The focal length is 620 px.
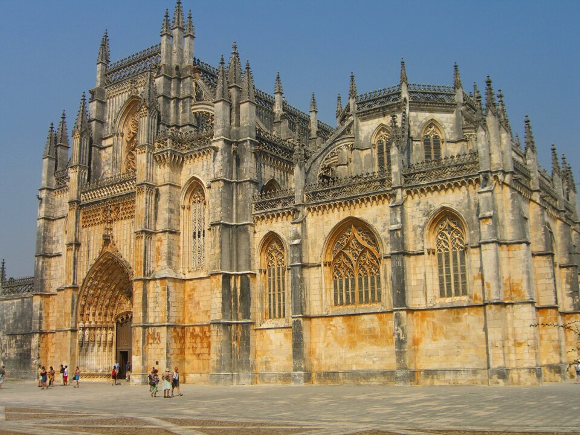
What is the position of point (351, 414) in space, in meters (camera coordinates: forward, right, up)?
(17.27, 1.71, -5.50)

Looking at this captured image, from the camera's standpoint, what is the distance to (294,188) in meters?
33.6

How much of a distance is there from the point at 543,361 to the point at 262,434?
20.7 meters

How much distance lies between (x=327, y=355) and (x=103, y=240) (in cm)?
1723

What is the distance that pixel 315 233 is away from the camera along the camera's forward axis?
1292 inches

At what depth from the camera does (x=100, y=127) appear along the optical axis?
4472 cm

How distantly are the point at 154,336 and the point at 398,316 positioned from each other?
47.2 ft

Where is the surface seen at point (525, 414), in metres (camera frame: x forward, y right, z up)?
(15.83, 6.01, -5.03)

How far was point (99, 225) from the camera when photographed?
1604 inches

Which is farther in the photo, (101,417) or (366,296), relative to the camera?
(366,296)

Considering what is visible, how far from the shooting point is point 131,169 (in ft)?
137

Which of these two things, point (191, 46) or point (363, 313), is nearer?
point (363, 313)

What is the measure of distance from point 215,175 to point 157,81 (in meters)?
9.41

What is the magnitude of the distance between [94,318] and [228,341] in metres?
12.0

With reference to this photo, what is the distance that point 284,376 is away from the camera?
32500 millimetres

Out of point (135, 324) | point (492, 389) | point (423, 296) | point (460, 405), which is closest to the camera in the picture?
point (460, 405)

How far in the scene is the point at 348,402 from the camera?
20.8 meters

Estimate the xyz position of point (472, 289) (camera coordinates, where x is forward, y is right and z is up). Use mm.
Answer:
(27562, 8108, -3187)

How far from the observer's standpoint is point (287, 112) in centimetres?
4875

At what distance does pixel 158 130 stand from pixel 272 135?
724 centimetres

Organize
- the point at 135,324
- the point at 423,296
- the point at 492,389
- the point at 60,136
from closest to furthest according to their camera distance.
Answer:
the point at 492,389 < the point at 423,296 < the point at 135,324 < the point at 60,136

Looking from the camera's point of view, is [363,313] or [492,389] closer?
[492,389]

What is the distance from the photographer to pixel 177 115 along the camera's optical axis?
40.4 metres
